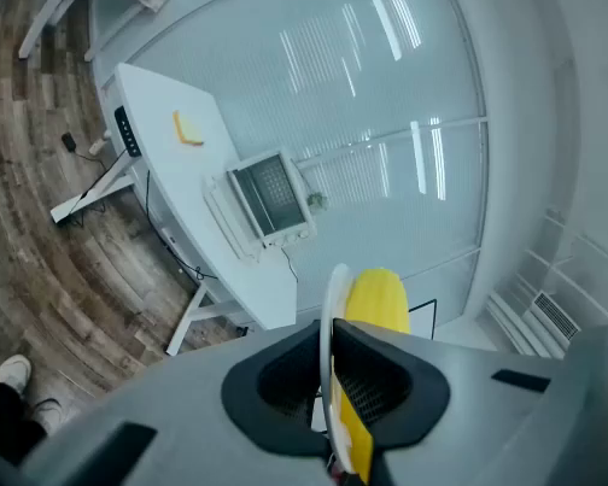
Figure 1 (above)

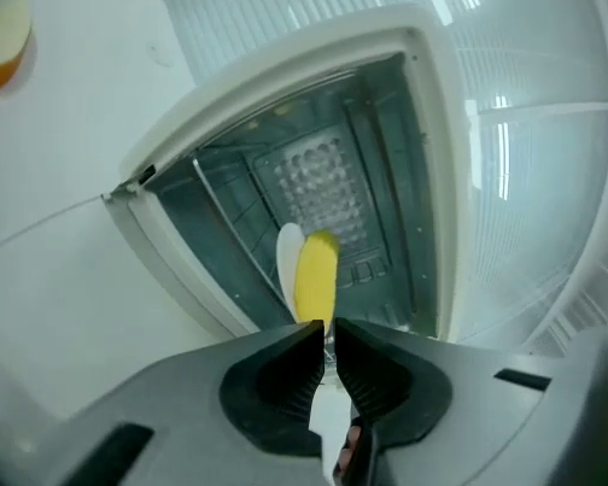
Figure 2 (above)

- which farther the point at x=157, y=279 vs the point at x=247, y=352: The point at x=157, y=279
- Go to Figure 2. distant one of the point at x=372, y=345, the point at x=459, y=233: The point at x=459, y=233
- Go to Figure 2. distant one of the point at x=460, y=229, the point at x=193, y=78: The point at x=193, y=78
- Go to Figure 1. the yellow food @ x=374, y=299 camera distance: 12.6 cm
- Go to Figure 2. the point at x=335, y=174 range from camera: 32.2 cm
